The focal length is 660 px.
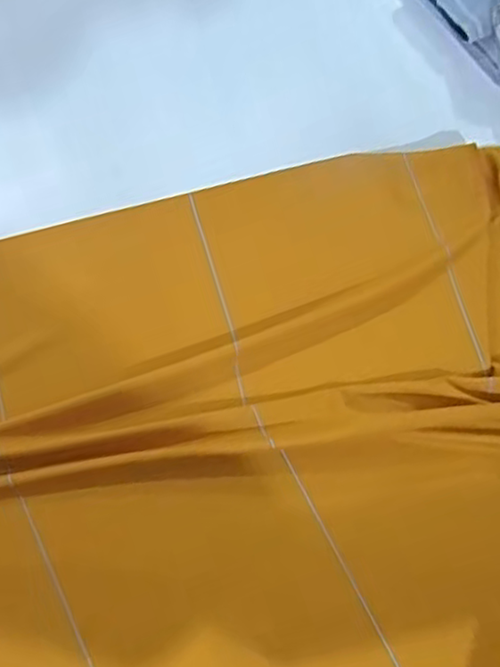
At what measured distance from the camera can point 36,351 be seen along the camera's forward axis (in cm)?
53.7

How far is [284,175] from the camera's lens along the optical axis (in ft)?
1.98

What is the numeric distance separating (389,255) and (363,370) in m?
0.10

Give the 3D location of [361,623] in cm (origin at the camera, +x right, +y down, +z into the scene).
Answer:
(8.0, 21.3, 47.8)

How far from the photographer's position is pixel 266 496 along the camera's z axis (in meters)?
0.51

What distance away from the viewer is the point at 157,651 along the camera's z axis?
0.47m

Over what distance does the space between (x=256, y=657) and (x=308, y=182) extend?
39.4 cm

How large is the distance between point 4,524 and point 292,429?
234 millimetres

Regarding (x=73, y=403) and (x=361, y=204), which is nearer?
(x=73, y=403)

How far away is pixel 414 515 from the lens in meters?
0.51

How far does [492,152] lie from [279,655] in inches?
18.35

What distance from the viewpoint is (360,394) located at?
53.6 cm

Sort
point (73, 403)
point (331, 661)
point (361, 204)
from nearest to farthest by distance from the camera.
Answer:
point (331, 661), point (73, 403), point (361, 204)

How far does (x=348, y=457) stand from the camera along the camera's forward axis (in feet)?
1.69

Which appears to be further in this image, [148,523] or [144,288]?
[144,288]

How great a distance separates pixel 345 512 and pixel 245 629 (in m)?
0.12

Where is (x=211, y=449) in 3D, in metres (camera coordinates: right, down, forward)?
(-0.031, 0.092, 0.508)

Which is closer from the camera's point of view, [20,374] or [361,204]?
[20,374]

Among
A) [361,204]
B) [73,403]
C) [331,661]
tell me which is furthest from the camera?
[361,204]

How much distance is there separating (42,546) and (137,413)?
0.12 m

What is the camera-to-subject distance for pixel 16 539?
0.49m

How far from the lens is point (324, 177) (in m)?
0.60

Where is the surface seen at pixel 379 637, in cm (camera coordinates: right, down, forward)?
(9.3, 22.2, 47.5)
